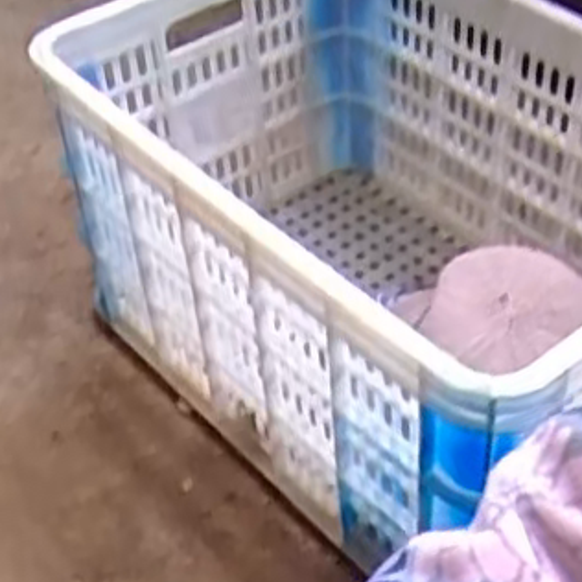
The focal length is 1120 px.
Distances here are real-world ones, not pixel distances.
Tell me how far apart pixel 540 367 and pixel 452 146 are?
0.48 meters

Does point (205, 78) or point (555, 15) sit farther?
point (205, 78)

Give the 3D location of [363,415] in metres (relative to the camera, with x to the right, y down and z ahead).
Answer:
(0.048, 0.082, 0.741)

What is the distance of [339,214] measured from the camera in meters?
1.15

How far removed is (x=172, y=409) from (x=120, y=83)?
0.28 meters

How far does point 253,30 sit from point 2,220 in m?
0.36

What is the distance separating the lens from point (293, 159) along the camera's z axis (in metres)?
1.15

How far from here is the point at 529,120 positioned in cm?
95.5

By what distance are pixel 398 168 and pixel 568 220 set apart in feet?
0.74

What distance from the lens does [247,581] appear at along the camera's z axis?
858 millimetres

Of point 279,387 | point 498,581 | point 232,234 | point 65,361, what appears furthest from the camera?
point 65,361

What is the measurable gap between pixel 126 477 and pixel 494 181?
16.77 inches

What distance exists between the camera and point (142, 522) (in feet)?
2.90

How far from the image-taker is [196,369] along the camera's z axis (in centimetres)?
96.2

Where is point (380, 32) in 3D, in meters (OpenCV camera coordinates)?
(0.086, -0.249, 1.065)

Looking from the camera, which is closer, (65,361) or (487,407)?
(487,407)

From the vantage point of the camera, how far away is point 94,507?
89.0 centimetres

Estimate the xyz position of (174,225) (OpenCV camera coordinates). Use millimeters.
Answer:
(-86, -48, 829)

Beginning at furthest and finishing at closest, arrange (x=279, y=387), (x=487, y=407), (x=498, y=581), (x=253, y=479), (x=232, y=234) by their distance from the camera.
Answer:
1. (x=253, y=479)
2. (x=279, y=387)
3. (x=232, y=234)
4. (x=487, y=407)
5. (x=498, y=581)

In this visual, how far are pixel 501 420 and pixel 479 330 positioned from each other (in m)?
0.18

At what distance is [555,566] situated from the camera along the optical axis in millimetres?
339

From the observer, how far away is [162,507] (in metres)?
0.90

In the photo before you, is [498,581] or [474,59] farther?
[474,59]
